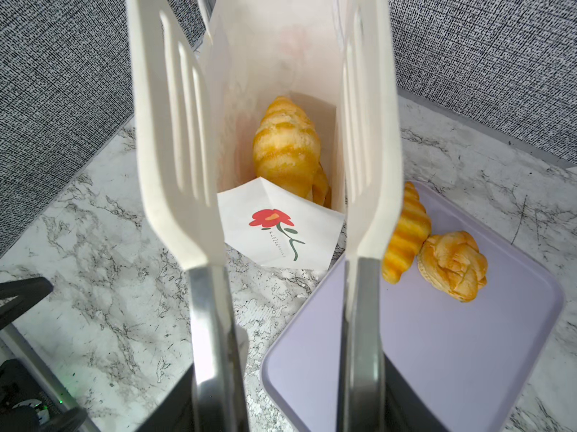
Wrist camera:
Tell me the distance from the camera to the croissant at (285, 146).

7.7 inches

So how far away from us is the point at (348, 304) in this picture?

2.8 inches

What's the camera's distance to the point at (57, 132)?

19.1 inches

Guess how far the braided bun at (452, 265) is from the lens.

12.9 inches

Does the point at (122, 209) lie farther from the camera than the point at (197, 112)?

yes

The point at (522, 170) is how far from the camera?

15.7 inches

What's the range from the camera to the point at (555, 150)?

16.2 inches

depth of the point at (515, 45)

13.5 inches

